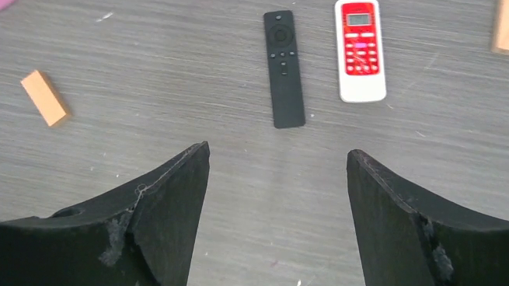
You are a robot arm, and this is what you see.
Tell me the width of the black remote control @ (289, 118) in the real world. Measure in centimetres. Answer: 4 cm, roughly.
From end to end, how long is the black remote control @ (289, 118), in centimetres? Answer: I'd put the black remote control @ (289, 118) at 15 cm.
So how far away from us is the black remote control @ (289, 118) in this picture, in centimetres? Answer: Close to 41 cm.
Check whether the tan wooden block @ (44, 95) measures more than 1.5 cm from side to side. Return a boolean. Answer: True
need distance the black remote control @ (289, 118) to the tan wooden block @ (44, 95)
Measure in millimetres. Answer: ~311 mm
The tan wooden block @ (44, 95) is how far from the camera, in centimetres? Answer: The tan wooden block @ (44, 95) sits about 42 cm away.
